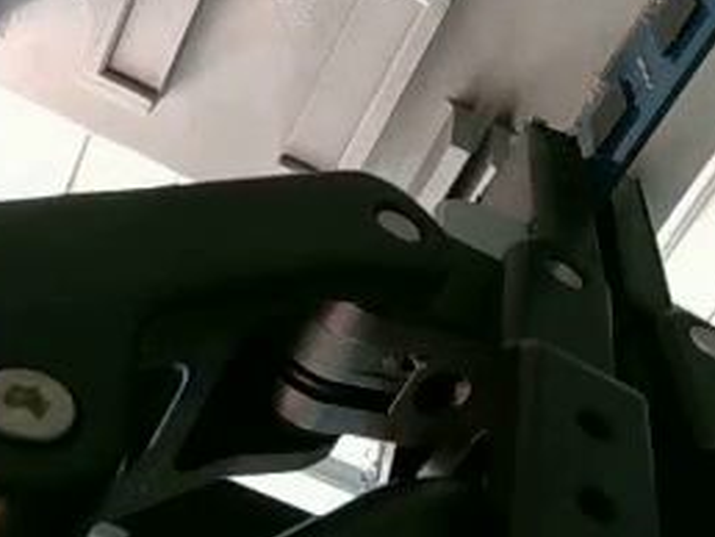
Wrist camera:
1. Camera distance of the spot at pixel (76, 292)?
around 90 mm
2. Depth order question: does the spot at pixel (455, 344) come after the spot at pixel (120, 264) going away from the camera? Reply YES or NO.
YES
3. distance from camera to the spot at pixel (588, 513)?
around 85 mm
